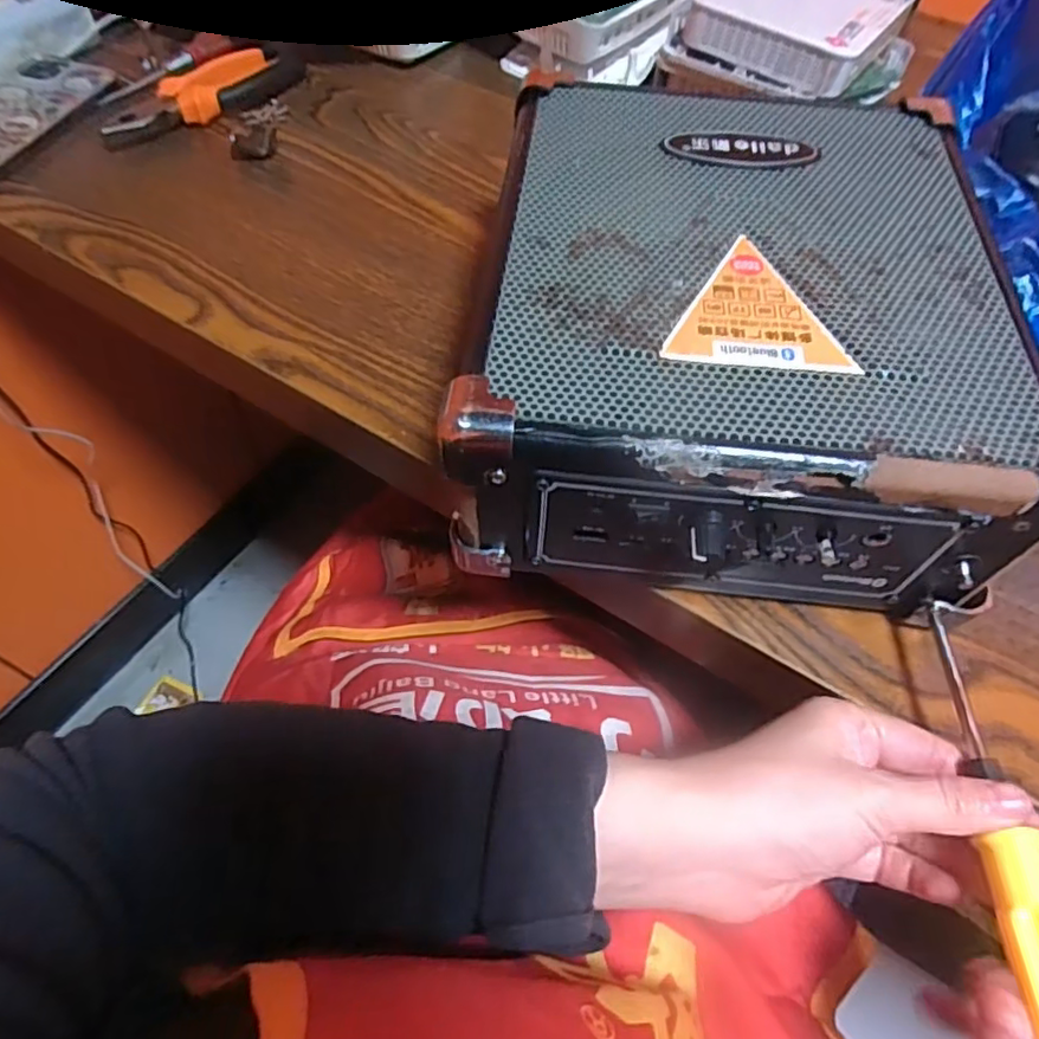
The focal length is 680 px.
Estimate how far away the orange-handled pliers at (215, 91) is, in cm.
48.0
